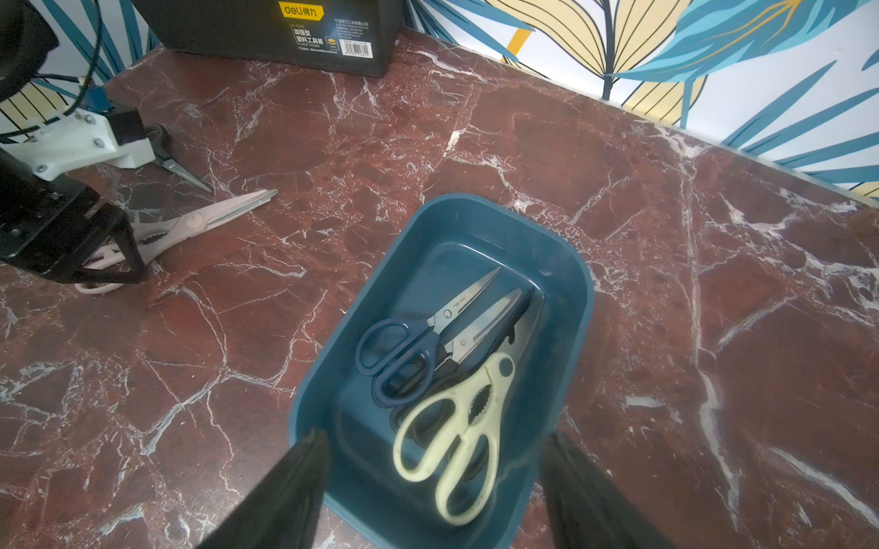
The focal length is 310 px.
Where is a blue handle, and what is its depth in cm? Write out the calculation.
Pixel: (422, 351)
Edges: (376, 402), (435, 356)
Apparent size = √((435 - 376)² + (402 - 356)²) = 75 px
Actual size ≈ 5.8 cm
Depth = focal length × actual size / apparent size = 310 × 5.8 / 75 = 24.0 cm
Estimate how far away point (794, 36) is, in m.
0.328
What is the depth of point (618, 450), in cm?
26.5
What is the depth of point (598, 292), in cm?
32.1
